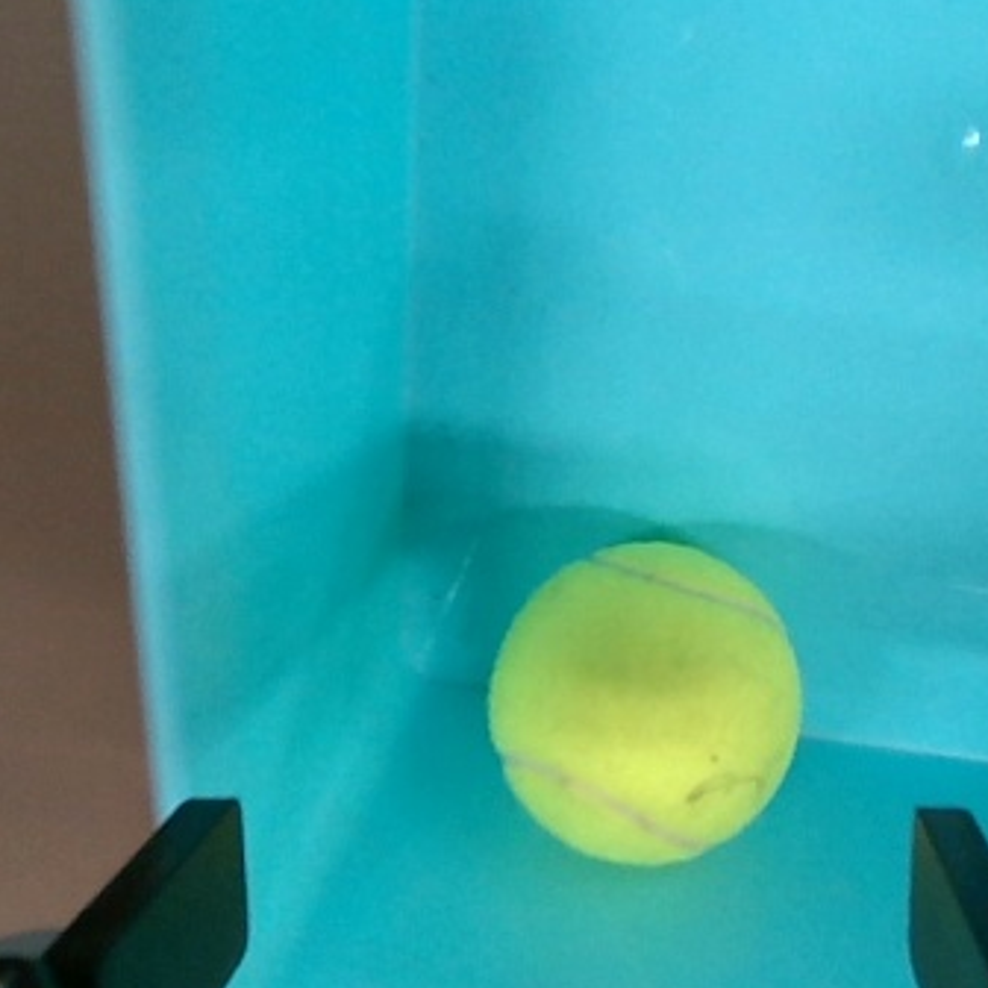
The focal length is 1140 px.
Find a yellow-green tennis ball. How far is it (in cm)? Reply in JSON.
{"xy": [645, 677], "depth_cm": 20.7}
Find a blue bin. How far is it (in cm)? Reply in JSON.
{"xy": [986, 172], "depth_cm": 22.1}
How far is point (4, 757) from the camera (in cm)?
30.5
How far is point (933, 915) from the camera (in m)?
0.135
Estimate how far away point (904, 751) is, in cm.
27.7
